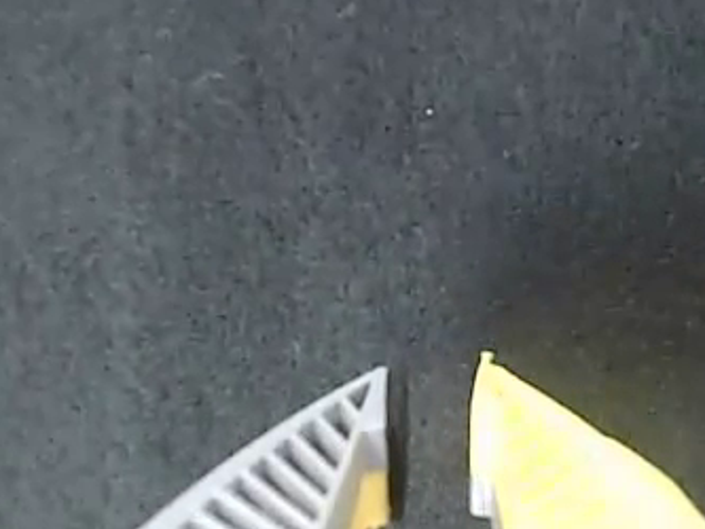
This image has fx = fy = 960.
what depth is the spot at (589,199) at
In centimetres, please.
Looks like 13.7 centimetres.
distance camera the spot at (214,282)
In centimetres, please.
14.7 centimetres or so.
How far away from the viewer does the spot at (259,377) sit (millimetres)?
149 millimetres, roughly.
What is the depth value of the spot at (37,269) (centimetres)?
About 15.1 centimetres.
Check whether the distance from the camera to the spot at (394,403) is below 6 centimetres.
no
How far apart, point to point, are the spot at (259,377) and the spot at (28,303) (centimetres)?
That's roughly 3.7 centimetres.
